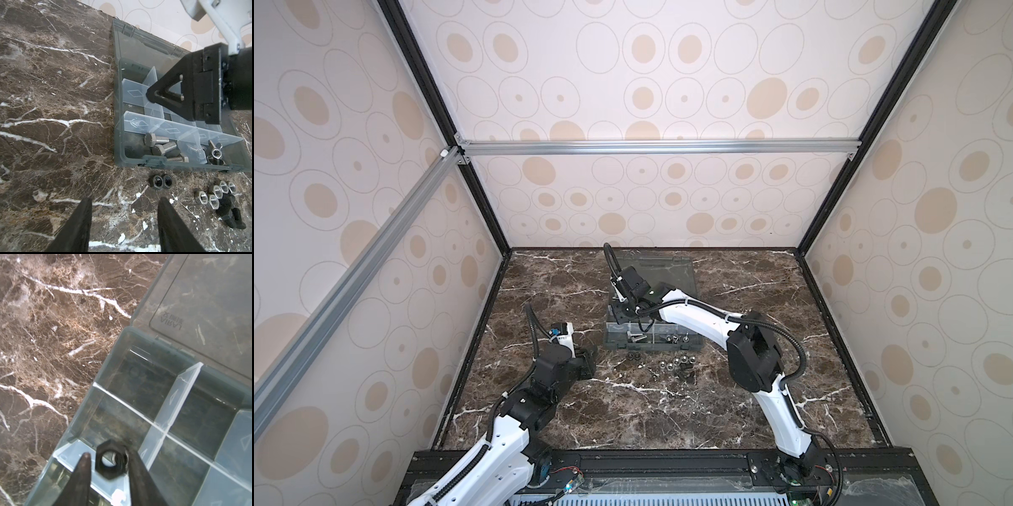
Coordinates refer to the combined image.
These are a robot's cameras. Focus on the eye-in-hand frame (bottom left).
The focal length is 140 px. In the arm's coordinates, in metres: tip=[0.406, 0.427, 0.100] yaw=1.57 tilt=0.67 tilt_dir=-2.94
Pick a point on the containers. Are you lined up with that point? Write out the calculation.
Containers: at (190, 415)
Spot straight below the gripper: (118, 436)
Gap right in the image ~ 0.083 m
Gap up in the image ~ 0.022 m
Image right, in the arm's axes = (cos(yaw), sin(yaw)) = (cos(1.57), sin(1.57)) = (0.001, 1.000)
Image up, in the arm's axes = (-sin(yaw), cos(yaw)) = (-1.000, 0.001)
Move = gap right * image right + gap up * image up = 0.083 * (0.001, 1.000) + 0.022 * (-1.000, 0.001) = (-0.022, 0.083) m
Target = tip + move = (0.406, 0.427) + (-0.022, 0.083) = (0.384, 0.510) m
Distance to move = sqrt((-0.022)**2 + 0.083**2) = 0.086 m
Lined up (within 0.02 m)? 0.086 >= 0.02, so no
